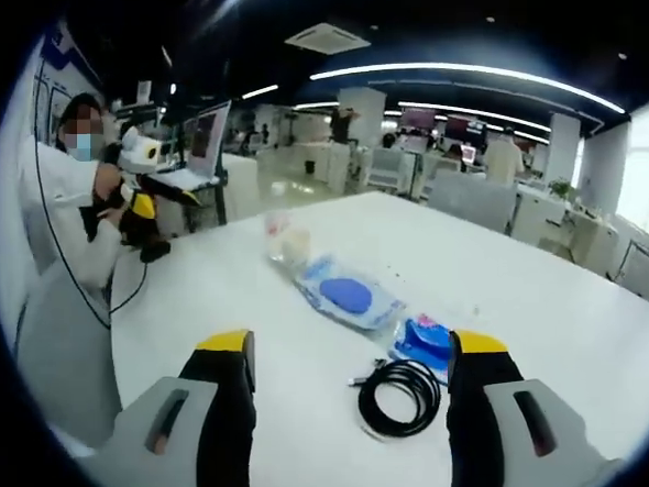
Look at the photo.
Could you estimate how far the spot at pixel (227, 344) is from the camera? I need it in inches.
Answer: 3.5 inches
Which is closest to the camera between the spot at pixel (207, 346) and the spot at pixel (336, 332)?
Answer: the spot at pixel (207, 346)
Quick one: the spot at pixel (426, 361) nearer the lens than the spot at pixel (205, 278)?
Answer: yes
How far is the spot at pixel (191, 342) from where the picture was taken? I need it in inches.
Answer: 12.2 inches
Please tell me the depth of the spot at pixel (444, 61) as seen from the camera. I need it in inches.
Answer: 104.0 inches
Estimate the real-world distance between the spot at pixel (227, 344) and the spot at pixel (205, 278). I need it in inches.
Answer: 17.1 inches
